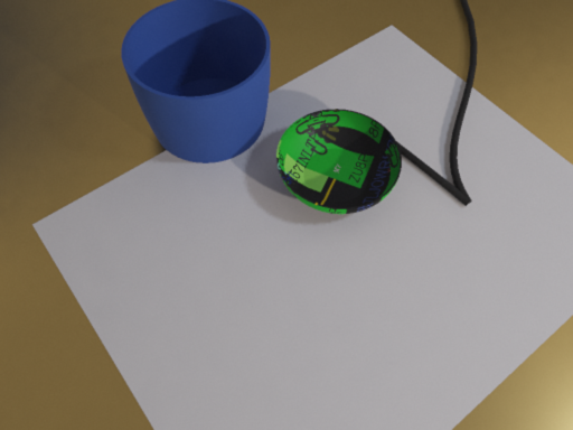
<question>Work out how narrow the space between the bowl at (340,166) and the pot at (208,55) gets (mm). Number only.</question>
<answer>25</answer>
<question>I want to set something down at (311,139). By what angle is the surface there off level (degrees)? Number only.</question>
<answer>36</answer>
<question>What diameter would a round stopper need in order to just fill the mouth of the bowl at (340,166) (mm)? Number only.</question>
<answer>101</answer>
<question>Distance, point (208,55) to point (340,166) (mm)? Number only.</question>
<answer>166</answer>
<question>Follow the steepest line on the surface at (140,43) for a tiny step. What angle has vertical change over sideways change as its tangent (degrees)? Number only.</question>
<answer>89</answer>
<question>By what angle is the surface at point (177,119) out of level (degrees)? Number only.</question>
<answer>88</answer>
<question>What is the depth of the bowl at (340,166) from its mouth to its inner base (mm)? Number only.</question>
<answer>26</answer>
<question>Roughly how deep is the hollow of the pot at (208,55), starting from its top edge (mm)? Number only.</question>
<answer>84</answer>
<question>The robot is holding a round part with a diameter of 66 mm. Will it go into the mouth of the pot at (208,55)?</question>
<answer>Yes.</answer>
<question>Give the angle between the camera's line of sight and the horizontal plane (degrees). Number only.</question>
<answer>59</answer>
